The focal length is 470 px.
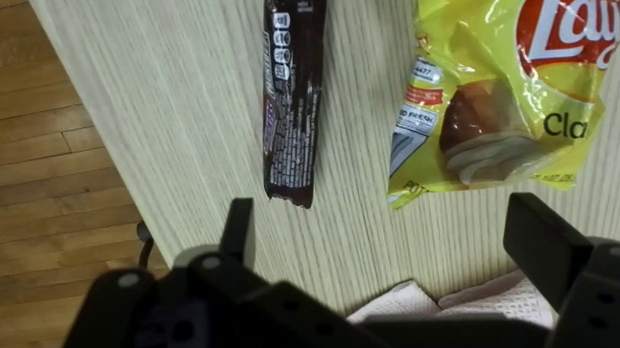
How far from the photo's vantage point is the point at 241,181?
307mm

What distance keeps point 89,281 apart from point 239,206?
1.473 m

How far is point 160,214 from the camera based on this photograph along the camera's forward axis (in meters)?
0.320

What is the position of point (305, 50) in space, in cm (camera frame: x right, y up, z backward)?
(-0.2, 6.2, -23.2)

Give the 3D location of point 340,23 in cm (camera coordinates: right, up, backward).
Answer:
(1.6, 8.1, -25.0)

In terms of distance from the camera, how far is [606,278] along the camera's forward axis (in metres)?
0.105

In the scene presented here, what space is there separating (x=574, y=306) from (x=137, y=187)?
0.271 meters

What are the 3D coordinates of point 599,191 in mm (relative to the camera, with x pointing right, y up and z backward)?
(187, -11, -313)

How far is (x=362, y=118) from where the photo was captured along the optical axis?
0.282m

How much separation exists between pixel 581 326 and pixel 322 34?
18.1cm

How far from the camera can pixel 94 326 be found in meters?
0.093

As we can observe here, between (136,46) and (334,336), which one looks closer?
(334,336)

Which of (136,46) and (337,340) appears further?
(136,46)

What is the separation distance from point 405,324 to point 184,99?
215 mm

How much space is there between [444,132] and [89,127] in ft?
3.634

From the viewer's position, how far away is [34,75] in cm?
108.5

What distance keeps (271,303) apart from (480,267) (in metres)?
0.291

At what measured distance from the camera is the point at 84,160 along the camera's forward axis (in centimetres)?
120.2

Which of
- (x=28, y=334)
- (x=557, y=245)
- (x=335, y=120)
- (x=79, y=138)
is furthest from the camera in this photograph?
(x=28, y=334)

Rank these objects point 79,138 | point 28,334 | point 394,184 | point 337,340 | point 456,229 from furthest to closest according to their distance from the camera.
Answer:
point 28,334, point 79,138, point 456,229, point 394,184, point 337,340

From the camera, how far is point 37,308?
1.493 meters

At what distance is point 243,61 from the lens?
26.4 centimetres

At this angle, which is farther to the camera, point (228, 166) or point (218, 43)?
point (228, 166)
